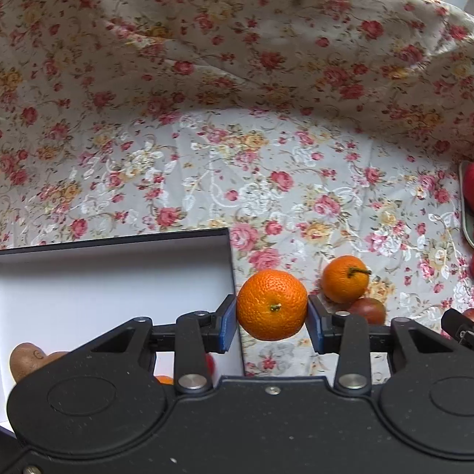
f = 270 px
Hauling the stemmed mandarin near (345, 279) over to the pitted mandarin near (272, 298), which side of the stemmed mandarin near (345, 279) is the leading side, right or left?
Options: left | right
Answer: left
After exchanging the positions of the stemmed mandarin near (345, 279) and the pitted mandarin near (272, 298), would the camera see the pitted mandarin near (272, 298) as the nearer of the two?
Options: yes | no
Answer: no
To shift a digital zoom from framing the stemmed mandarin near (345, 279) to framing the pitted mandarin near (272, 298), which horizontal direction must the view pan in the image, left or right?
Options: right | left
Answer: left
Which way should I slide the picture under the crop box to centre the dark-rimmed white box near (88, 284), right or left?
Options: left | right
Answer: right
